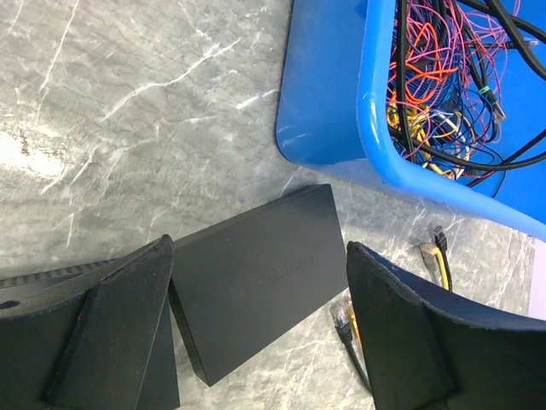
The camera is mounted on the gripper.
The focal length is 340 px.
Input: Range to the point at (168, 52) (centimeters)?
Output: 23.4
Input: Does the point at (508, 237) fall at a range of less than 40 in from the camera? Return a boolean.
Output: True
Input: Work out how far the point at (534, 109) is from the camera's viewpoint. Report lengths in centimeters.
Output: 43.1
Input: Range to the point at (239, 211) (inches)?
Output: 10.6
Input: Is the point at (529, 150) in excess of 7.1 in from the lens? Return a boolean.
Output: True
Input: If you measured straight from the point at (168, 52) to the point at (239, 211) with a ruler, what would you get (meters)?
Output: 0.127
